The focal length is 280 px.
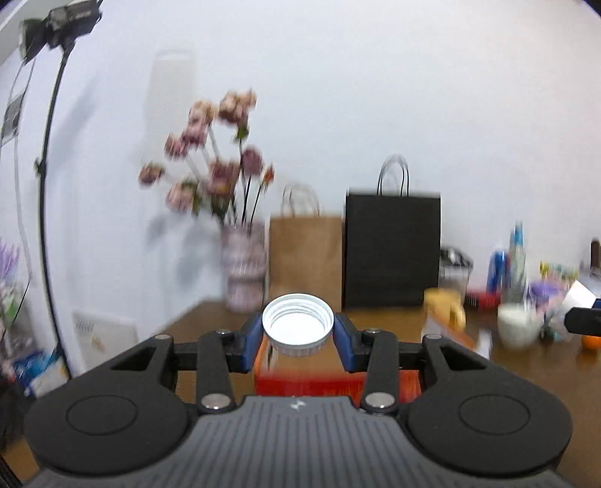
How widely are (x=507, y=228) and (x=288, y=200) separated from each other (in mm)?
738

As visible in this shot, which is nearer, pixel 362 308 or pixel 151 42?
pixel 362 308

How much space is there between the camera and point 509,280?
705 millimetres

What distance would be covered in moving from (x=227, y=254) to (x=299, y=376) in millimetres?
473

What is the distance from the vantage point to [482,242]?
0.772 m

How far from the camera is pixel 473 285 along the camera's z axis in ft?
2.604

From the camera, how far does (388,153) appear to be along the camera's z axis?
77.2cm

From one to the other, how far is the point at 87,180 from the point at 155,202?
15.58 inches

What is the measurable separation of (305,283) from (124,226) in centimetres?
69.5

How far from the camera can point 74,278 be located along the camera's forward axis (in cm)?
95.3

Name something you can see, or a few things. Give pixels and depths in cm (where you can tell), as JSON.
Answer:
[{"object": "white ribbed jar lid", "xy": [298, 325]}, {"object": "tape", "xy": [580, 298]}, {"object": "red cardboard box", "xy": [308, 379], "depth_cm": 32.7}, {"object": "black paper bag", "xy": [393, 250], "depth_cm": 69.7}, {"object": "brown paper bag", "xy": [306, 255], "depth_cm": 76.7}, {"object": "wooden table", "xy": [526, 372], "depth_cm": 35.2}]

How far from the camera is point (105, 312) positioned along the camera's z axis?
95.1cm

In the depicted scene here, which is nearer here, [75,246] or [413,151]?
[413,151]

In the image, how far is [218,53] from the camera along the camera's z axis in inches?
30.69

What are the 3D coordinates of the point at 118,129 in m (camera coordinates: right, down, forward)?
(-0.703, -0.469, 0.849)

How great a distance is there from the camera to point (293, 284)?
0.778m

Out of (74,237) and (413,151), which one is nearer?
(413,151)

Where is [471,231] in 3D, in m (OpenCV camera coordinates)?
(0.549, -0.058, 0.772)
